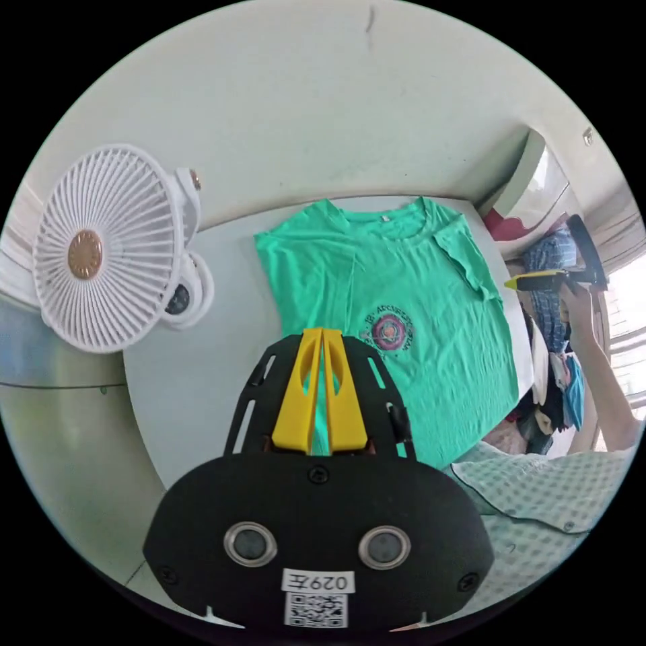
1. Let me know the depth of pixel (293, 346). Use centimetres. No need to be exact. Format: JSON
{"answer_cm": 10}
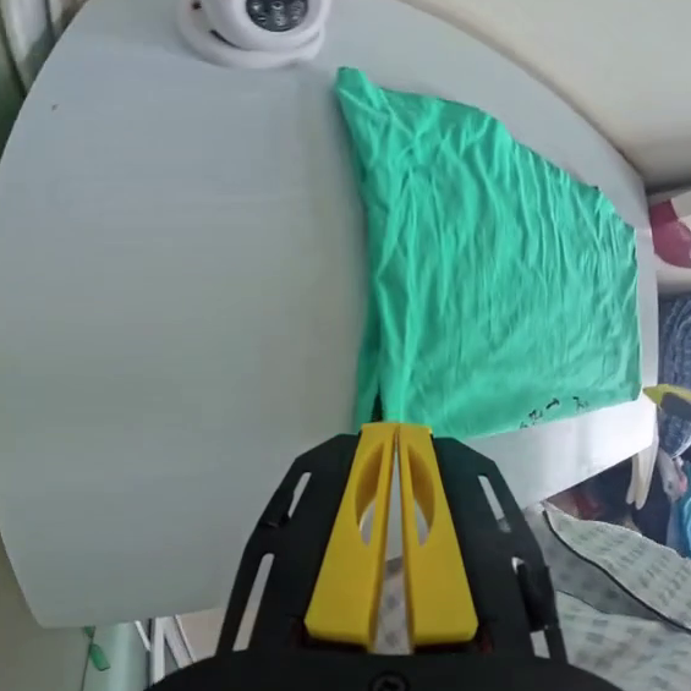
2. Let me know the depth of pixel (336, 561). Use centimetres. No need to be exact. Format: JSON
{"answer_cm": 7}
